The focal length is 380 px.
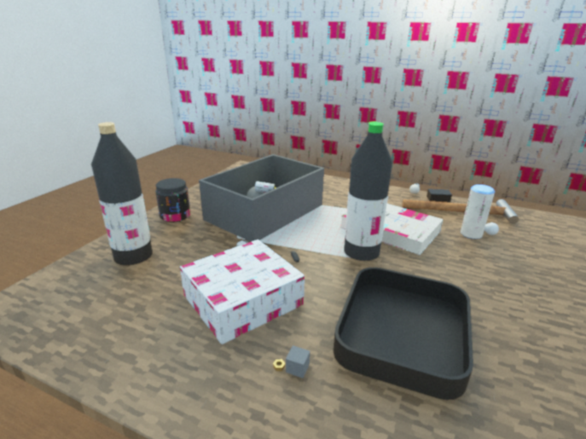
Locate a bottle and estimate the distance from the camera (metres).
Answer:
[121, 199], 0.789 metres

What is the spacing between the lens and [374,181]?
2.628ft

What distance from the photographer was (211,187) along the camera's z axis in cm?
98.5

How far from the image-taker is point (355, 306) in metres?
0.744

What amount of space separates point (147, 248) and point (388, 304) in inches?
21.63

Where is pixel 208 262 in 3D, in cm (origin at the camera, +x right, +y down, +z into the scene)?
(-16.8, 8.5, 75.2)

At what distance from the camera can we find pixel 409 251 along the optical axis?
93.4cm

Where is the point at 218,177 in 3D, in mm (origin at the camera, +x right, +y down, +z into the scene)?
(-207, -117, 1056)

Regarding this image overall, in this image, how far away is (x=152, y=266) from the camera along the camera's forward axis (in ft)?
2.820

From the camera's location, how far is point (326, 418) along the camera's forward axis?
1.759ft

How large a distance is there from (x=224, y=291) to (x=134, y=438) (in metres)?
0.250

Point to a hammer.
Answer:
(461, 208)

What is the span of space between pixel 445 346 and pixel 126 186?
2.246ft

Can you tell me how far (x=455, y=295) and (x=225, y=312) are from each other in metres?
0.443

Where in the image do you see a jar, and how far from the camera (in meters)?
(172,199), 1.014 meters

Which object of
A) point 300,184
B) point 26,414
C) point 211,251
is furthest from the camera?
point 26,414

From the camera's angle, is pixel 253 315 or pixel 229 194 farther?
pixel 229 194

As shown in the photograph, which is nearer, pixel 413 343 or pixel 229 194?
pixel 413 343

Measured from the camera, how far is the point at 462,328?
694mm

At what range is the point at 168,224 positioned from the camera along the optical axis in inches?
40.88
